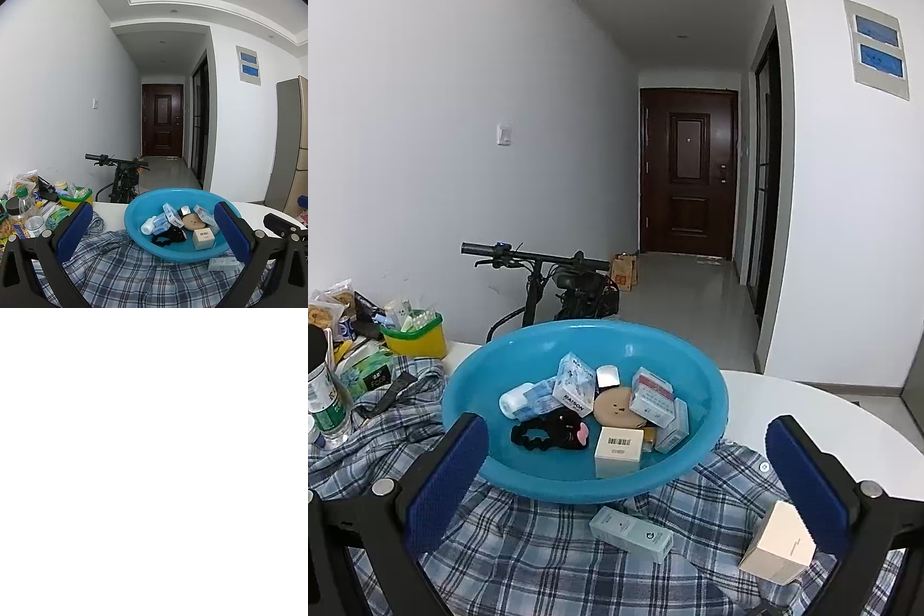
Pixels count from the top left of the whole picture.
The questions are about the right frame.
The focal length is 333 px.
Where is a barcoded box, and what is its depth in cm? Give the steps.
Location: (619, 451)
Opposite edges: (594, 451), (641, 456)
Size in pixels = sqrt((641 - 594)^2 + (456 - 451)^2) = 47 px
Physical size: about 5.2 cm
Depth = focal length * physical size / size in pixels = 333 * 5.2 / 47 = 36.8 cm
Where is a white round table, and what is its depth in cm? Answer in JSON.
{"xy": [815, 414], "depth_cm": 46.0}
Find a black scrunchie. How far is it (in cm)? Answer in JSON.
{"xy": [549, 435], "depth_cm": 42.0}
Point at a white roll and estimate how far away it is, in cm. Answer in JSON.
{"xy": [514, 401], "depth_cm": 43.5}
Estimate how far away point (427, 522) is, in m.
0.060
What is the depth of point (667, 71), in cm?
321.9
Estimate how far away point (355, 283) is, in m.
0.677
